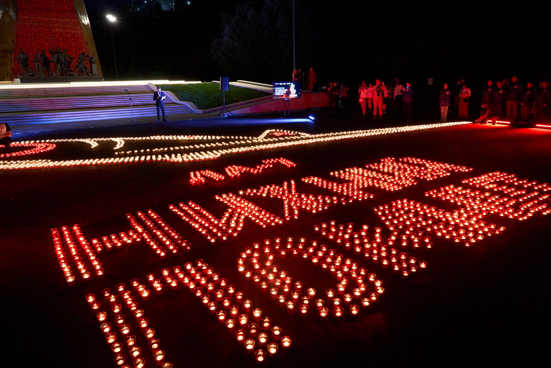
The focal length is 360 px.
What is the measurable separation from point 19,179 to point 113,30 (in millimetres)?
47719

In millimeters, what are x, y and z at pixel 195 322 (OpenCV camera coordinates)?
(-649, 1124, 2930)

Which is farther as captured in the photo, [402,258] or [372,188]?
[372,188]

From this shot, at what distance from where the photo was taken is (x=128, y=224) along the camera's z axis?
16.1 ft

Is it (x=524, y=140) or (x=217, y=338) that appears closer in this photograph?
(x=217, y=338)

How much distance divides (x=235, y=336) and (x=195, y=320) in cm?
39

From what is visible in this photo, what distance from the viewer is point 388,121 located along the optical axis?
15.2 m

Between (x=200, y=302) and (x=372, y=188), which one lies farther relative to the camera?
(x=372, y=188)

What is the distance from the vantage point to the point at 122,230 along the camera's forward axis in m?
4.71

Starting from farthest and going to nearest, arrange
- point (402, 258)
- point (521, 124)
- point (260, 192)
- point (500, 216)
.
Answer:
1. point (521, 124)
2. point (260, 192)
3. point (500, 216)
4. point (402, 258)

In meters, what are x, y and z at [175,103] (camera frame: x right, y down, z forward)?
(-6.06, -4.89, 21.83)

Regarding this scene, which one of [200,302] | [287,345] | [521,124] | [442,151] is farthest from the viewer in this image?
[521,124]

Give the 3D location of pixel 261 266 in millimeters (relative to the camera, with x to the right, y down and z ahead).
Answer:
(-152, 859, 3770)

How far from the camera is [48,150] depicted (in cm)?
1045

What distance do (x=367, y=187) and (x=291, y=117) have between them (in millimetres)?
12470

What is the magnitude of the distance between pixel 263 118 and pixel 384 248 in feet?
48.8

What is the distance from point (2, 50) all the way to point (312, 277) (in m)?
33.6

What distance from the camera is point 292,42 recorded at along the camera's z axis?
3067 centimetres

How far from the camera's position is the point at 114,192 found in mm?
6355

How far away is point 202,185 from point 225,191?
0.64 metres

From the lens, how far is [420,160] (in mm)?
8000

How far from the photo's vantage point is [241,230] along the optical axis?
4.64 m

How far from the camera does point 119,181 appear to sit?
705cm
